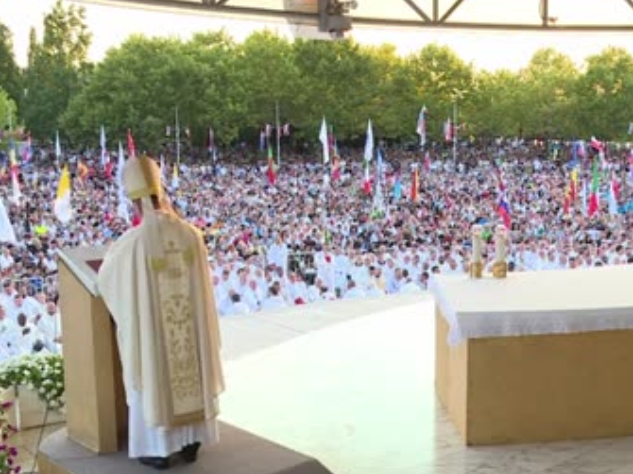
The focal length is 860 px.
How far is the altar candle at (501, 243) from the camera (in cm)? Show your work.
Endpoints: (502, 224), (501, 261)
Real span ≈ 23.3 cm
Span in pixels = √((502 - 501)² + (261 - 224)²) = 37 px
Depth = focal length · real span / span in pixels = 860 · 23.3 / 37 = 541.6 cm
